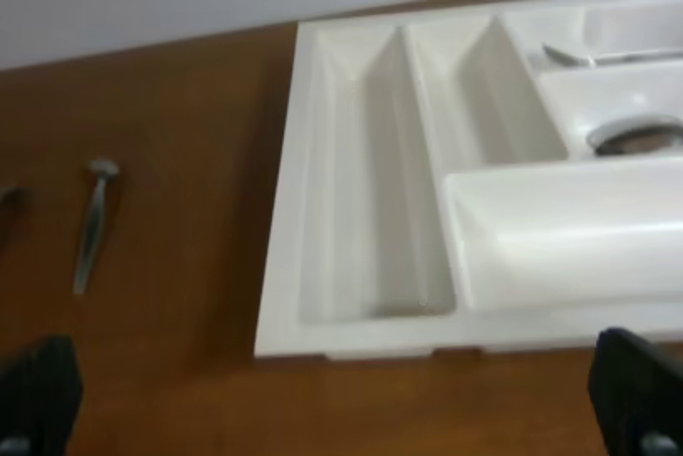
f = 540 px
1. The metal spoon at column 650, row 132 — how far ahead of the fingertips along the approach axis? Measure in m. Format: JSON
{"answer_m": 0.287}
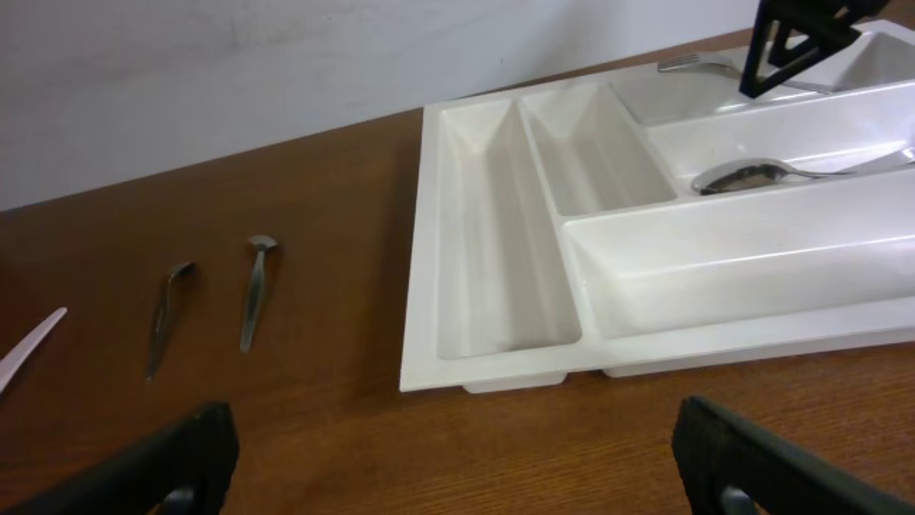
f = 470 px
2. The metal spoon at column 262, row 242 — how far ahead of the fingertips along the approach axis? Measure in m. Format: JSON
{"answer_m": 0.304}
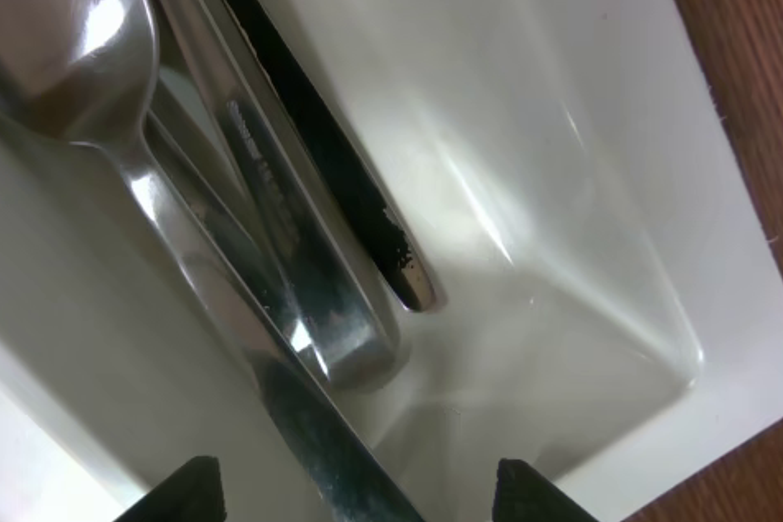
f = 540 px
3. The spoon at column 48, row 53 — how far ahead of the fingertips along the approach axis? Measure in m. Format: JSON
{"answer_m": 0.027}
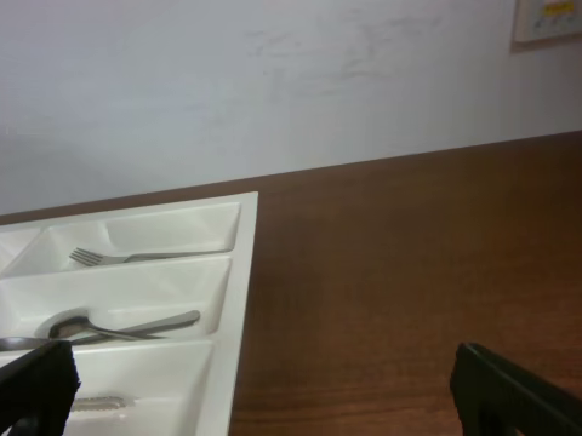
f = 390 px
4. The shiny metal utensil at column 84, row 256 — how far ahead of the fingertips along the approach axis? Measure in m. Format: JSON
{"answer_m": 0.347}
